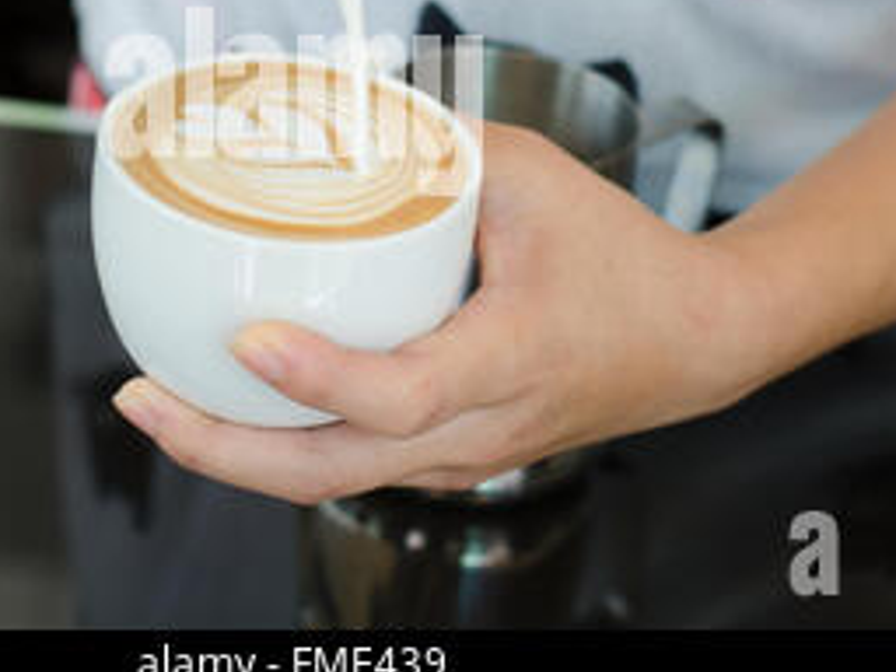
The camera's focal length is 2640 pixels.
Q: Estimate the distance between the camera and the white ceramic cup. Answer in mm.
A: 665 millimeters
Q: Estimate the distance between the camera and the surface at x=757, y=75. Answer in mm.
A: 928 millimeters
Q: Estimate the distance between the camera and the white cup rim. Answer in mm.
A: 662 millimeters
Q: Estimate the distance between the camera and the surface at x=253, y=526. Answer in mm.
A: 801 millimeters
